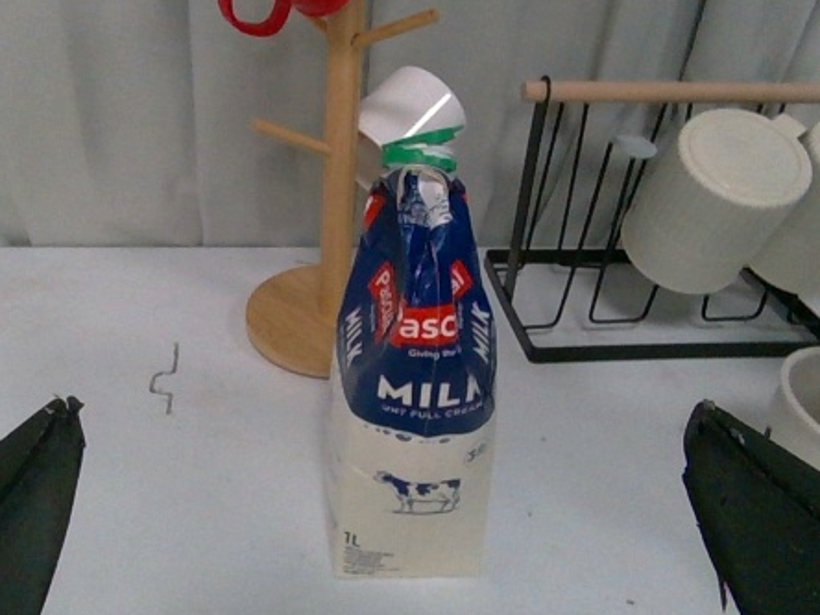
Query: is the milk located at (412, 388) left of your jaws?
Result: no
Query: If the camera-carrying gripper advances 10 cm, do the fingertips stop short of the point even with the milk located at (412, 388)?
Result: yes
